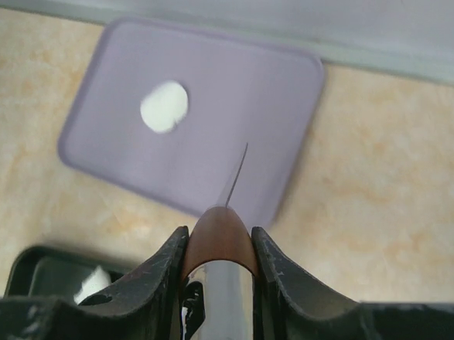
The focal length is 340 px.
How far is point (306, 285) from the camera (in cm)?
8.4
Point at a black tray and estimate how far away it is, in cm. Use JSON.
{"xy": [50, 270], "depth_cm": 42.7}
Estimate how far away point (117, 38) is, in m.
0.46
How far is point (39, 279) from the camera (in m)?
0.43
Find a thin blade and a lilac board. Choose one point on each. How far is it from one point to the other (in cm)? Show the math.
Thin blade: pixel (226, 195), depth ≈ 37.8 cm
Lilac board: pixel (253, 83), depth ≈ 39.2 cm
Offset in the image plane ≈ 13.5 cm
Depth offset = 39.2 - 37.8 = 1.4 cm
Straight-line distance = √(offset in the image plane² + depth offset²) = √(13.5² + 1.4²) = 13.6 cm
